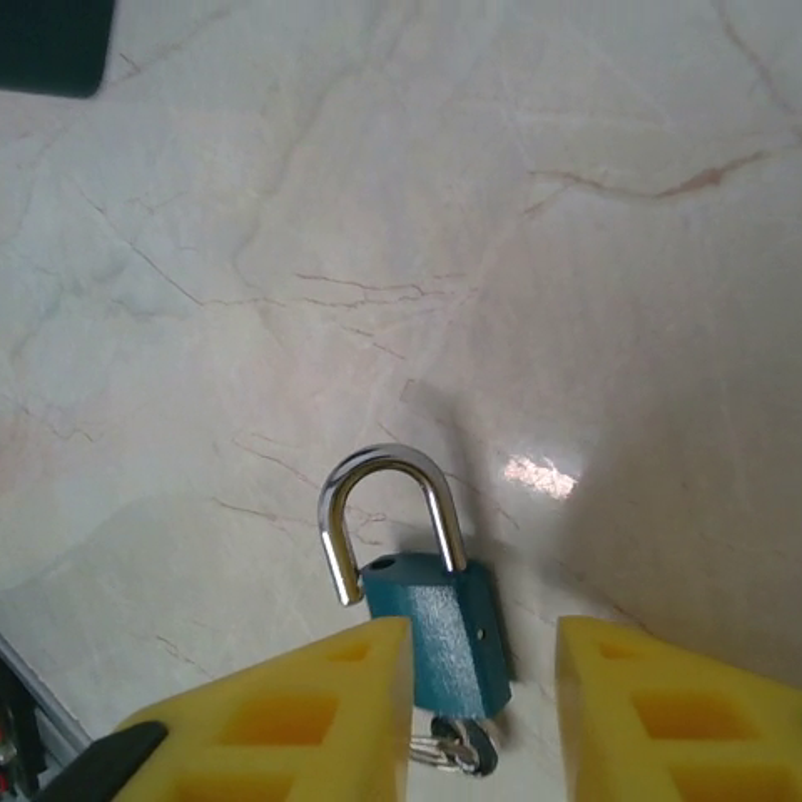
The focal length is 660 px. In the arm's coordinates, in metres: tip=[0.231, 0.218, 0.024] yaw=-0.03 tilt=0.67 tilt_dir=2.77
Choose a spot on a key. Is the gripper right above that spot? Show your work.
Key: at (455, 747)
Spot straight below the gripper: (541, 601)
Offset right in the image ≈ -0.015 m
Offset up in the image ≈ -0.033 m
Image right, in the arm's axes = (cos(yaw), sin(yaw)) = (cos(-0.03), sin(-0.03)) = (1.000, -0.030)
Image up, in the arm's axes = (-sin(yaw), cos(yaw)) = (0.030, 1.000)
Move = offset right × image right + offset up × image up = -0.015 × (1.000, -0.030) + (-0.033) × (0.030, 1.000) = (-0.016, -0.033) m
New position = tip + move = (0.231, 0.218) + (-0.016, -0.033) = (0.215, 0.185) m
Distance to move = √((-0.016)² + (-0.033)²) = 0.037 m
Lined up (within 0.02 m)? 0.037 ≥ 0.02, so no
